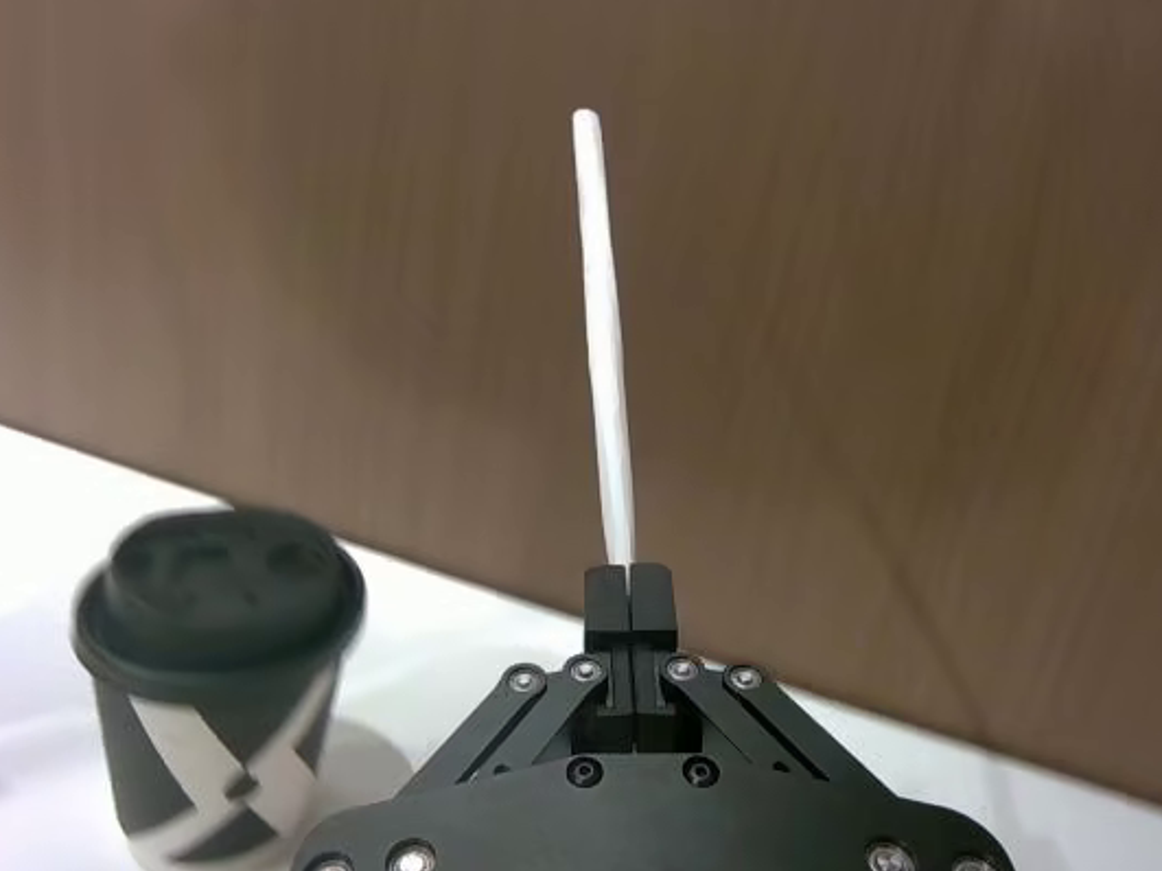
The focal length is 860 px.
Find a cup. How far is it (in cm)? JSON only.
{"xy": [219, 616], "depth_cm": 25.4}
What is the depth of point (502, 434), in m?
0.456
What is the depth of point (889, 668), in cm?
42.7
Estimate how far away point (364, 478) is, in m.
0.490
